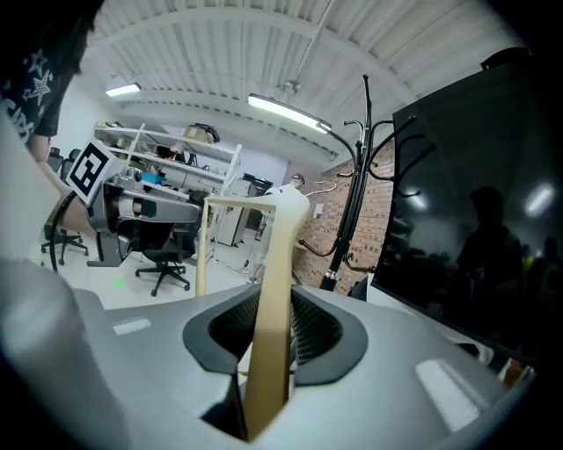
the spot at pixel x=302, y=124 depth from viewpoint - 1.89 m
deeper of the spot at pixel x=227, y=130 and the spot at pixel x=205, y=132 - the spot at pixel x=227, y=130
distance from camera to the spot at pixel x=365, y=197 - 1.38 m
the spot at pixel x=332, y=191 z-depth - 2.07 m
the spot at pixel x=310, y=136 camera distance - 2.05 m
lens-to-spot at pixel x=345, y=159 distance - 1.93 m
